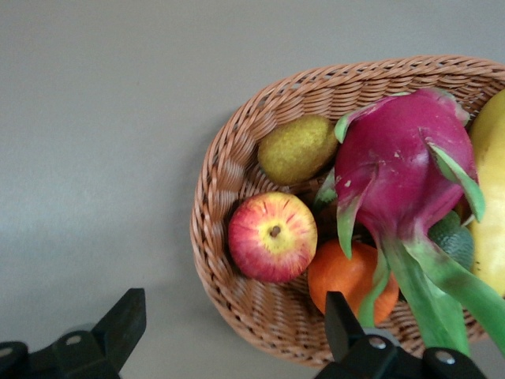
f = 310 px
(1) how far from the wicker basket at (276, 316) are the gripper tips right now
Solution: That's about 102 millimetres.
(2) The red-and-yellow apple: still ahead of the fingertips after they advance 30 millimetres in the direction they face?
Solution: yes
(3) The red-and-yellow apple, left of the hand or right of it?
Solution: The answer is right.
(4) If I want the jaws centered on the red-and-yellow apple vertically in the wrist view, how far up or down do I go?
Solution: 30 millimetres up in the wrist view.
